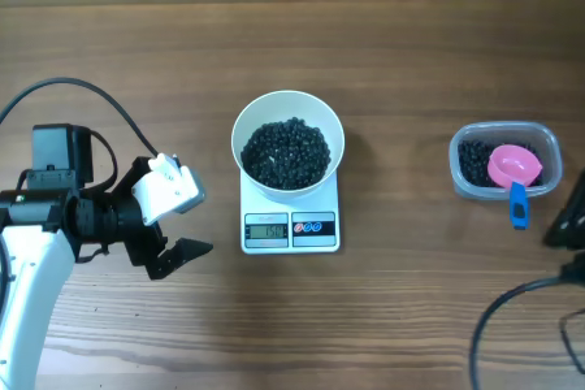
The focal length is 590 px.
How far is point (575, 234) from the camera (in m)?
0.517
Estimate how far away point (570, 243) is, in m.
0.520
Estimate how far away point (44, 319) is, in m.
0.503
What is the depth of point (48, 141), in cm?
60.3
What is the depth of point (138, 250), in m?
0.700
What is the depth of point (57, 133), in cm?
60.3
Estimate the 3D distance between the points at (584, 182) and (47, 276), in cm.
49.1
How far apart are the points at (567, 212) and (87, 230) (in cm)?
45.9
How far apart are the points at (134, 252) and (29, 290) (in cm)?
22.6
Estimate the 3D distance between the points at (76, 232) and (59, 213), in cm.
3.5
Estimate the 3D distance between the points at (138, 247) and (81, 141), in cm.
14.1
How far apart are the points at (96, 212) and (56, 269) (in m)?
0.128
